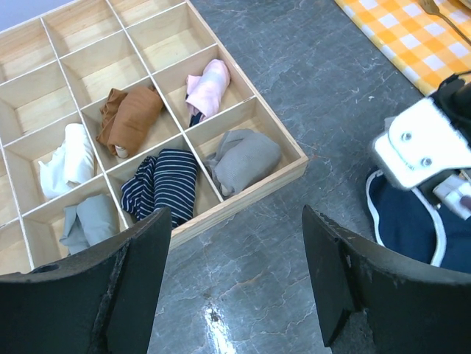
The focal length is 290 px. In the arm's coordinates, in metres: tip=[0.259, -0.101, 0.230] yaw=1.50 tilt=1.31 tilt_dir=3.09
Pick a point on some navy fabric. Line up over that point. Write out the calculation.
Navy fabric: at (163, 182)
Spot straight below the gripper: (252, 269)
Gap right in the image ≈ -0.101 m
Gap up in the image ≈ 0.092 m
Image right, in the arm's axes = (cos(yaw), sin(yaw)) = (cos(1.50), sin(1.50)) = (0.071, 0.997)
Image up, in the arm's axes = (-sin(yaw), cos(yaw)) = (-0.997, 0.071)
Move = gap right × image right + gap up × image up = -0.101 × (0.071, 0.997) + 0.092 × (-0.997, 0.071) = (-0.099, -0.094) m
New position = tip + move = (0.259, -0.101) + (-0.099, -0.094) = (0.160, -0.195) m
Length of the move = √((-0.099)² + (-0.094)²) = 0.137 m
Lined up already (within 0.02 m)? 0.137 ≥ 0.02, so no
